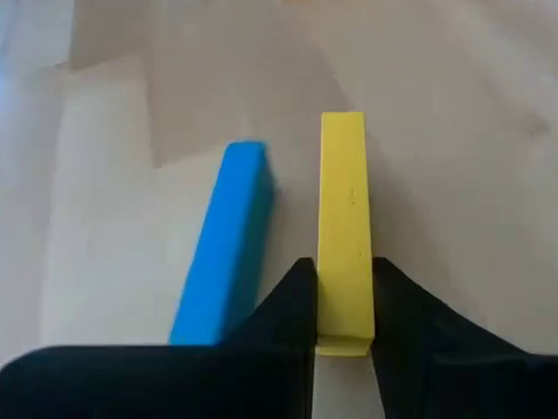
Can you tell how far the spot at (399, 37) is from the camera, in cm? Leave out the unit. 19.7
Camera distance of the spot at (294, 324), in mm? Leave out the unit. 66
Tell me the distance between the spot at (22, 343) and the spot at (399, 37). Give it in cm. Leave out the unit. 21.5
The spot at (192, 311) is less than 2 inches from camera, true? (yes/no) No
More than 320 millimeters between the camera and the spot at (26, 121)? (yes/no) No
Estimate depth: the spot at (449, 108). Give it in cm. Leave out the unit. 16.1
